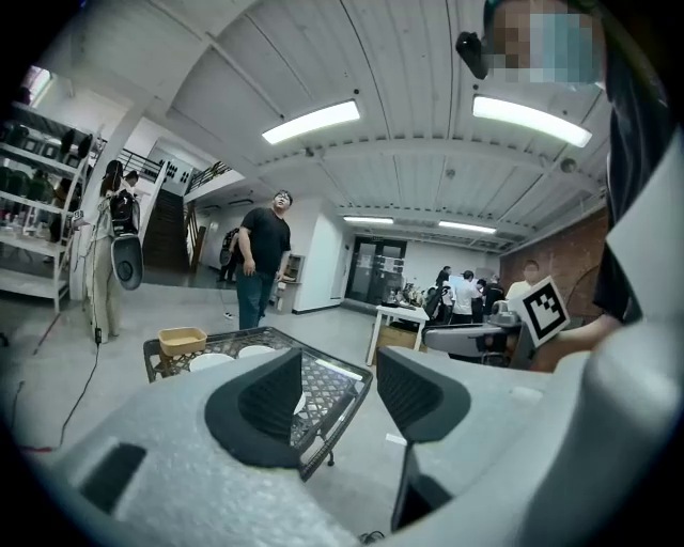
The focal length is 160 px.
farthest of pixel (308, 268) and pixel (217, 234):
pixel (217, 234)
pixel (337, 265) depth (from camera):
498 cm
pixel (204, 352) camera depth:
44 cm
pixel (378, 271) observed depth:
548 cm
lens-to-pixel (215, 213) distance:
543 cm
3D distance between pixel (217, 234) and pixel (342, 243):
472 cm
